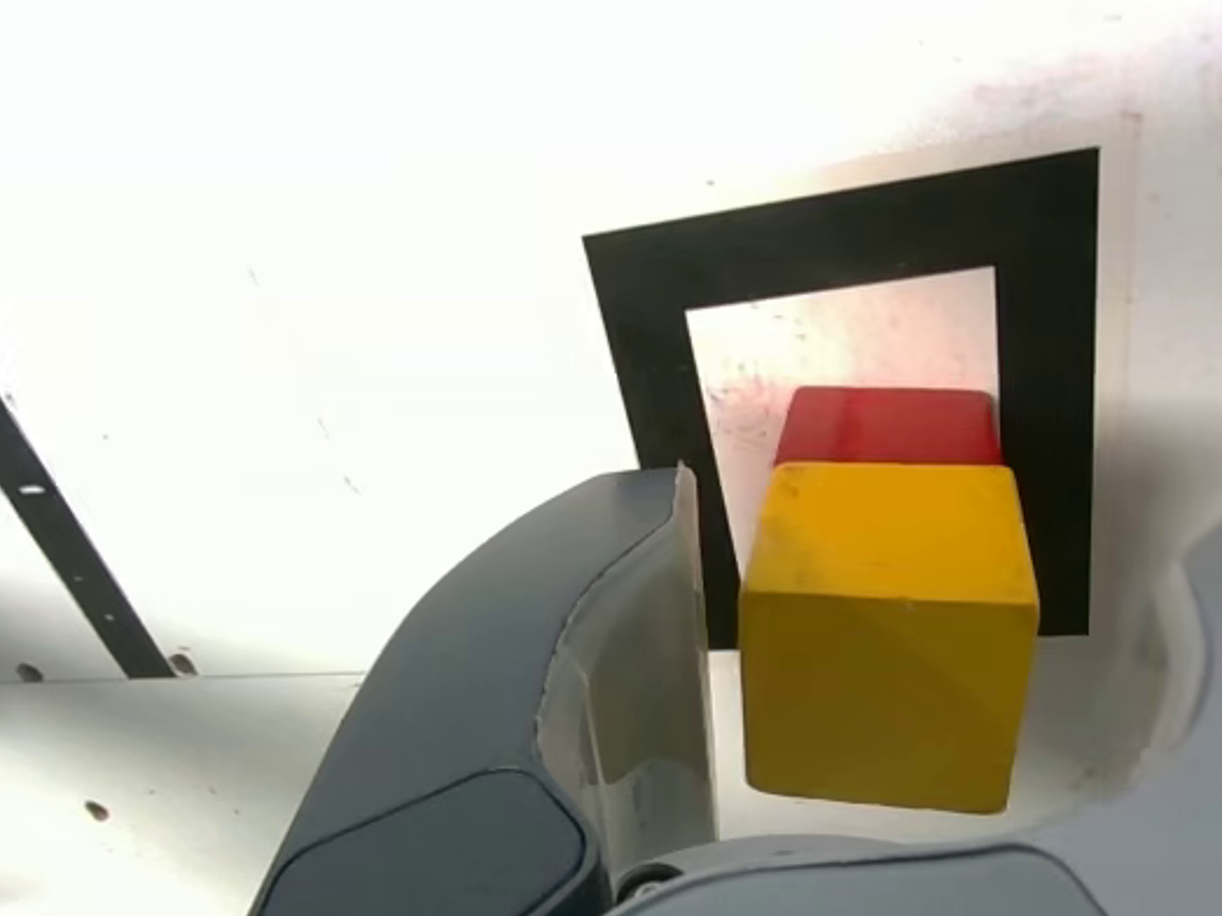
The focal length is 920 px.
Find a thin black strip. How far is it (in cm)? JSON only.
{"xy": [40, 503], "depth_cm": 25.7}
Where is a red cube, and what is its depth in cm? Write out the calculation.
Location: (886, 426)
Endpoints: (786, 424), (994, 427)
Apparent span = √((994 - 786)² + (427 - 424)²) = 208 px
Real span ≈ 3.9 cm
Depth = focal length × real span / apparent span = 920 × 3.9 / 208 = 17.2 cm
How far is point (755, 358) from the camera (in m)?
0.19
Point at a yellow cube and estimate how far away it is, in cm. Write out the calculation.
Location: (891, 632)
Endpoints: (741, 634), (1033, 640)
Apparent span = √((1033 - 741)² + (640 - 634)²) = 292 px
Real span ≈ 4.0 cm
Depth = focal length × real span / apparent span = 920 × 4.0 / 292 = 12.6 cm
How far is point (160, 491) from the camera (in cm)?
24.5
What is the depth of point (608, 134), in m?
0.17
